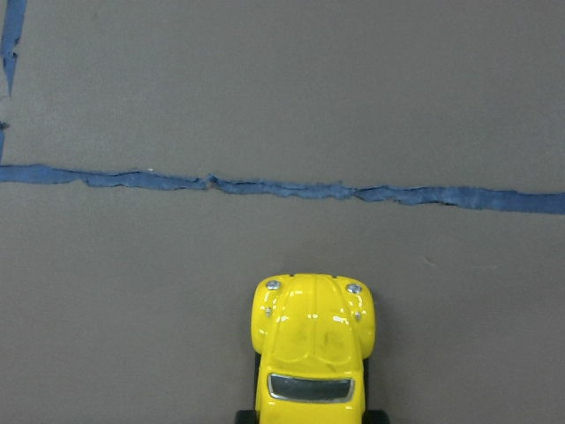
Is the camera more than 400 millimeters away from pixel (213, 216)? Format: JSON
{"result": false}
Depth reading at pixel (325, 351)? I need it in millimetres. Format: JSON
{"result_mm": 138}
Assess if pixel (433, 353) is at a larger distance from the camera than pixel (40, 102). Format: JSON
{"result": false}
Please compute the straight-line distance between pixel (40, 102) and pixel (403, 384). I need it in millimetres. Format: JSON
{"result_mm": 212}
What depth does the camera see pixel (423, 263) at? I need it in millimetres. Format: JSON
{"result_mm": 176}
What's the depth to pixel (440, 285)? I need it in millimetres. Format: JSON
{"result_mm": 174}
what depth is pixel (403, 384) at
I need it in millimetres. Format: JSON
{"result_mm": 170}
